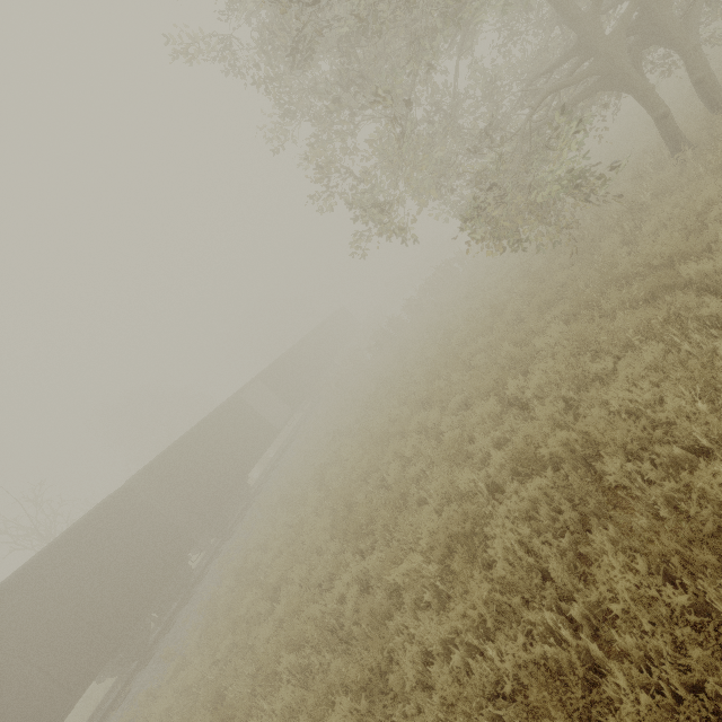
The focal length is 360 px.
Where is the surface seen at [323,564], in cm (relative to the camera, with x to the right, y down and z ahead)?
(-82, 443, 786)

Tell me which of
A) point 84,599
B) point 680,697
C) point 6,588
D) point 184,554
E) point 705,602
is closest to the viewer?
point 680,697

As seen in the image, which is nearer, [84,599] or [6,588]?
[6,588]

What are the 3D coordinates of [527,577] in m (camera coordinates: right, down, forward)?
(1.80, 2.34, 3.91)

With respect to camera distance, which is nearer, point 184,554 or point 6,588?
point 6,588

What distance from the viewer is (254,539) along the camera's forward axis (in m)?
13.4

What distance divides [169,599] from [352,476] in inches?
356

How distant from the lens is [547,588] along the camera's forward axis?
3.87m

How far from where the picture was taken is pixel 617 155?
14.3m

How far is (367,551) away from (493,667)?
4.00m

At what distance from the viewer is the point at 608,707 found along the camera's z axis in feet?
8.77

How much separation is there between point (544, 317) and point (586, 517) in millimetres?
5524

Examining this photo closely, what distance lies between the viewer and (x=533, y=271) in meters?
12.2

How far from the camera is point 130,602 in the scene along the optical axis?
1183 cm

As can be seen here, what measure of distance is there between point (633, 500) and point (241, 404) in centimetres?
2078

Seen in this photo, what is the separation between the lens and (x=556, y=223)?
944 centimetres

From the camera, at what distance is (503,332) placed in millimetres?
9445

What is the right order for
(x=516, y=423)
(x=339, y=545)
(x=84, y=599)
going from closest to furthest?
(x=516, y=423) → (x=339, y=545) → (x=84, y=599)

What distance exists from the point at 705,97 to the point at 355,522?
1360cm

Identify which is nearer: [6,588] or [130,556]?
[6,588]

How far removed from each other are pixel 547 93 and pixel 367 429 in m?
11.2

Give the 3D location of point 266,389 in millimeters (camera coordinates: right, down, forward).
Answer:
(-7999, 2443, 30656)
